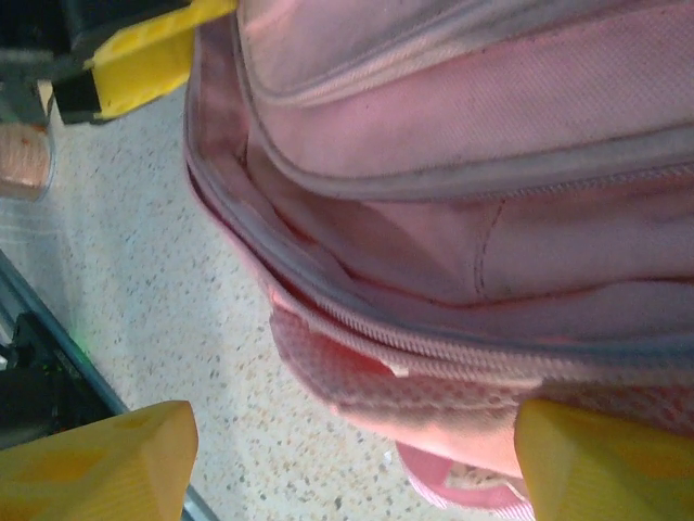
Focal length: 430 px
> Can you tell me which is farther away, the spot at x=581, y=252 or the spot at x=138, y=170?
spot at x=138, y=170
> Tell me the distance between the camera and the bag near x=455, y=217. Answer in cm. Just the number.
10.7
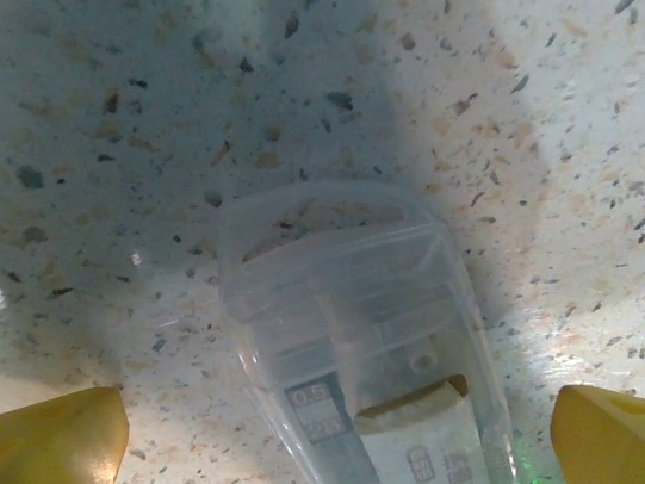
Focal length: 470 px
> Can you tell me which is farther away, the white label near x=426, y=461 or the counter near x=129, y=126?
white label
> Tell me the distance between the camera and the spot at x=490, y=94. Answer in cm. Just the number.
7.8
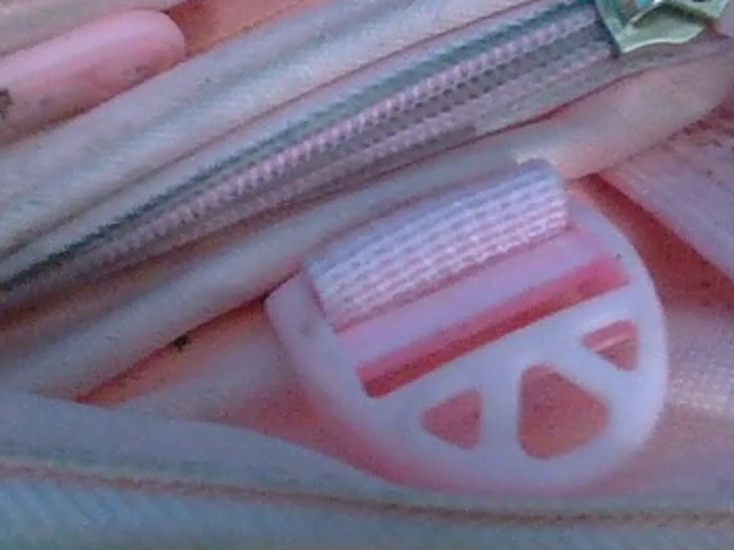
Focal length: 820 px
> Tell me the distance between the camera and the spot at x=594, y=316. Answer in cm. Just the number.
7.7
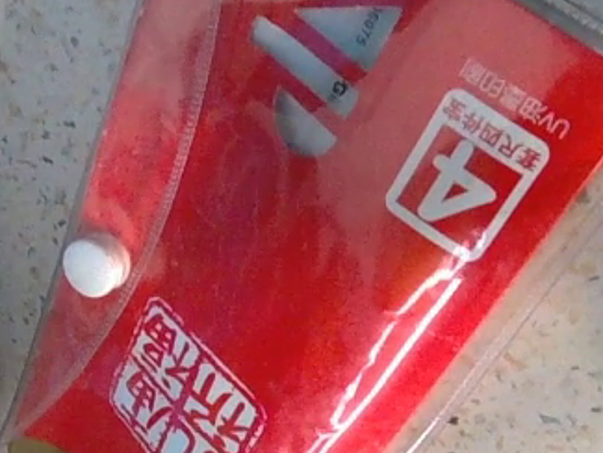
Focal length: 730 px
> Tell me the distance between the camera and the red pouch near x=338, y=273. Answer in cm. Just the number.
12.2
